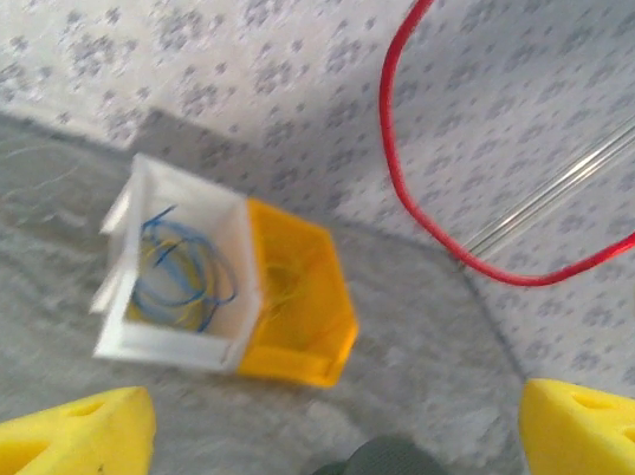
Checking: how far is the white bin at (240,252) from my camera right now? 0.453 m
Estimate the distance between the camera and the point at (102,468). 0.076 m
In this picture, how far from the camera is the yellow bin at (297,340)? 0.528 m
So which is further, the point at (287,102) or the point at (629,411)? the point at (287,102)
How far into the scene is the point at (83,261), counting from the camera? 0.419 m
Which is farther from the spot the photo was taken from, the point at (209,467) or the point at (69,108)? the point at (69,108)
